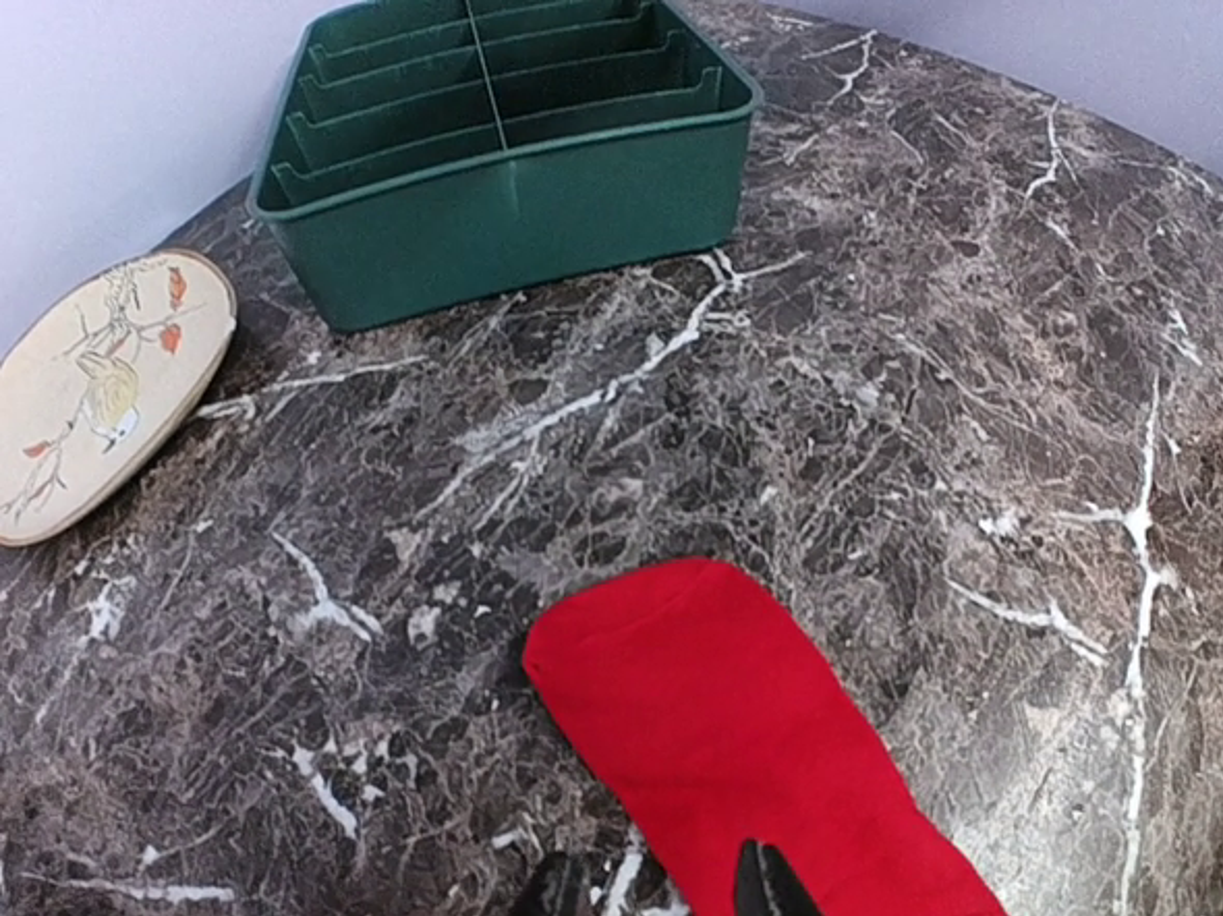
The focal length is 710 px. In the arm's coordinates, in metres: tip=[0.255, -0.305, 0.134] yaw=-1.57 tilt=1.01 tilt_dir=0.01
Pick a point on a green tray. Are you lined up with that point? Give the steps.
Green tray: pixel (467, 166)
Spot straight below the gripper: (669, 898)
Offset right in the image: about -0.072 m
Offset up in the image: about 0.249 m
Image right, in the arm's axes = (cos(yaw), sin(yaw)) = (cos(-1.57), sin(-1.57)) = (0.001, -1.000)
Image up, in the arm's axes = (-sin(yaw), cos(yaw)) = (1.000, 0.001)
Move = offset right * image right + offset up * image up = -0.072 * (0.001, -1.000) + 0.249 * (1.000, 0.001) = (0.249, 0.072) m
Target = tip + move = (0.255, -0.305) + (0.249, 0.072) = (0.504, -0.233) m
Distance to move = sqrt(0.249^2 + 0.072^2) = 0.259 m
Lined up (within 0.02 m)? 0.259 >= 0.02, so no
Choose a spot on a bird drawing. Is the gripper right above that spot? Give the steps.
Bird drawing: pixel (108, 405)
Spot straight below the gripper: (669, 898)
Offset right in the image: about -0.289 m
Offset up in the image: about 0.205 m
Image right, in the arm's axes = (cos(yaw), sin(yaw)) = (cos(-1.57), sin(-1.57)) = (0.001, -1.000)
Image up, in the arm's axes = (-sin(yaw), cos(yaw)) = (1.000, 0.001)
Move = offset right * image right + offset up * image up = -0.289 * (0.001, -1.000) + 0.205 * (1.000, 0.001) = (0.205, 0.289) m
Target = tip + move = (0.255, -0.305) + (0.205, 0.289) = (0.460, -0.016) m
Distance to move = sqrt(0.205^2 + 0.289^2) = 0.354 m
Lined up (within 0.02 m)? 0.354 >= 0.02, so no
